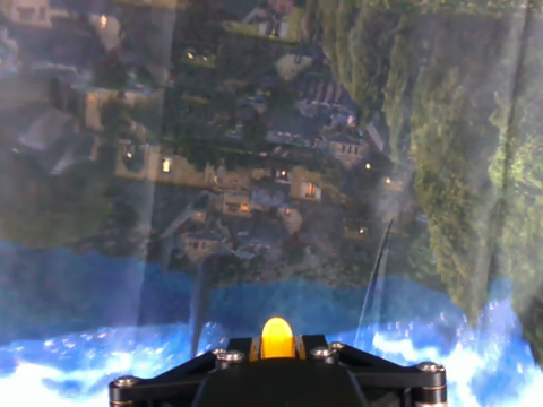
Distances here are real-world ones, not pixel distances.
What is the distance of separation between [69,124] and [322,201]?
0.500 ft

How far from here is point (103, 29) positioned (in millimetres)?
294

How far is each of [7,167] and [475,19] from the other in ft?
0.93

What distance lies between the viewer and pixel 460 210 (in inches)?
11.91

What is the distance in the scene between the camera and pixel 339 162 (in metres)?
0.30

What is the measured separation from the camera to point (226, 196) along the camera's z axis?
30.0cm

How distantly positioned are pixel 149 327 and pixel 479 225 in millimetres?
205

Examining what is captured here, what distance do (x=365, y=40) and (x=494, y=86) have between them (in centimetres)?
8.1

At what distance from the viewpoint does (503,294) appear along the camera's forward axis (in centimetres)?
30.6

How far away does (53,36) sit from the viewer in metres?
0.29

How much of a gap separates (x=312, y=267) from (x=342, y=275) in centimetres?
1.8

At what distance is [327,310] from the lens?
305 millimetres

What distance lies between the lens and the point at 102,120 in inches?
11.67

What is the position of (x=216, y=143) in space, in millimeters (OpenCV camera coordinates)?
(-32, -35, 298)

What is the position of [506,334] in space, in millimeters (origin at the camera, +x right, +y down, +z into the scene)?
(142, 79, 307)

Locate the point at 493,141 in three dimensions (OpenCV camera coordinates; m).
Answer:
(0.131, -0.036, 0.301)

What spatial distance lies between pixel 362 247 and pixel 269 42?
0.13m

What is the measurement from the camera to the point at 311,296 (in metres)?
0.30
